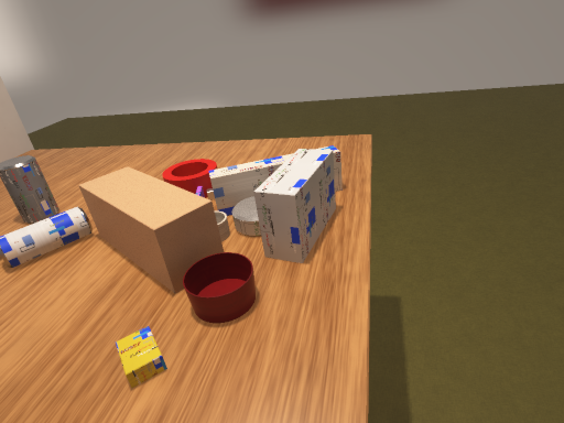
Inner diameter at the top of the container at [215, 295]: 8.3cm
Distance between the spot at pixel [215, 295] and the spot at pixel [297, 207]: 15.6cm
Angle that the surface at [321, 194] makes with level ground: 90 deg
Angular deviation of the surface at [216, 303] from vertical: 3 deg
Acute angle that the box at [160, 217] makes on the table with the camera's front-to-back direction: 43 deg
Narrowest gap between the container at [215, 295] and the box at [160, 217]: 2.0cm
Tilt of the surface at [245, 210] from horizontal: 1 deg
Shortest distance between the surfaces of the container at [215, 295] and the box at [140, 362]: 5.2cm
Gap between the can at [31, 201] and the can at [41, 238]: 10.2cm
